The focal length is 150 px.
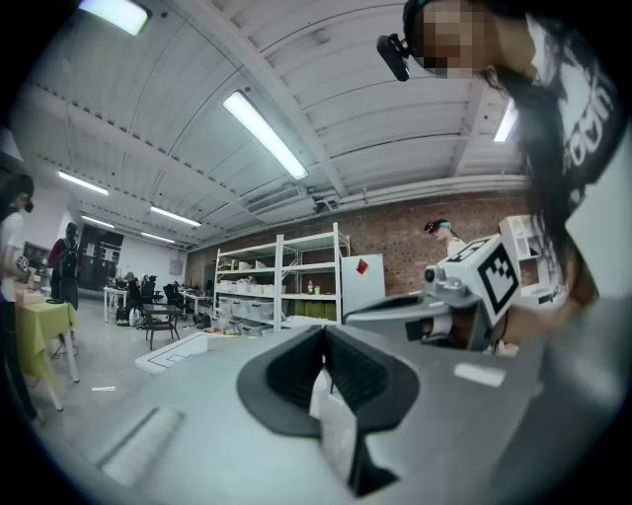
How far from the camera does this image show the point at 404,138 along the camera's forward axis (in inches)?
60.66

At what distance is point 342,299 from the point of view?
1830mm

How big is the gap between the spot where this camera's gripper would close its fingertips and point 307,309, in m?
2.305

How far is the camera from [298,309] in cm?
231.7

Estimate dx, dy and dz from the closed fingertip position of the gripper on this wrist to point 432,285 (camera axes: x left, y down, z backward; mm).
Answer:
(-130, -12, -45)

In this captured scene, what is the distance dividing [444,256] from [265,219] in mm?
3416

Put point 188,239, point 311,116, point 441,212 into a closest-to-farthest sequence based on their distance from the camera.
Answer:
point 311,116, point 441,212, point 188,239

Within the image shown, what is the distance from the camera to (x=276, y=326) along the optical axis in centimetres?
207.0

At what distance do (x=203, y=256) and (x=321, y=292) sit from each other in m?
4.923

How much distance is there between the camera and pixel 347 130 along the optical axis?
4.985ft

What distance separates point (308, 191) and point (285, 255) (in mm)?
1355

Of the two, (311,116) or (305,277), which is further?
(305,277)

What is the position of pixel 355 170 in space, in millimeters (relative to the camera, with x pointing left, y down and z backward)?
(-599, -1325, -2194)

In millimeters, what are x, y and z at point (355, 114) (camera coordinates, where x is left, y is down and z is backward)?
(-406, -1548, -1301)

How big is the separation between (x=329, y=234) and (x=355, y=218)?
850 millimetres

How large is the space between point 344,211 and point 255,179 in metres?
1.713

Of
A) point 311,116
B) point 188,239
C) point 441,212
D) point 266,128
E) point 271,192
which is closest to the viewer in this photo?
point 266,128

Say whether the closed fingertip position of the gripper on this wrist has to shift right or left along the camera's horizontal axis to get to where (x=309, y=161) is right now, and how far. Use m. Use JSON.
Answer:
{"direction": "left", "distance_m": 0.146}

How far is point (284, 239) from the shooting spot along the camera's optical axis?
3.232m

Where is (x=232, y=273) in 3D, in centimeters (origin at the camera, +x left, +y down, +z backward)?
(194.8, 49.3, -307.6)

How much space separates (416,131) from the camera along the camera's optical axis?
1400 millimetres

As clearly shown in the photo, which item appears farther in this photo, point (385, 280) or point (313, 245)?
point (313, 245)

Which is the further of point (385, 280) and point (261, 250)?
point (261, 250)

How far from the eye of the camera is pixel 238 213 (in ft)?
11.322

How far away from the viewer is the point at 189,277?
4.896m

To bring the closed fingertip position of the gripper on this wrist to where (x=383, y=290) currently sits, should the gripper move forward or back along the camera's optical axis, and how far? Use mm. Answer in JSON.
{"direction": "forward", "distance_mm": 1522}

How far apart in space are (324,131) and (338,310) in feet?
7.299
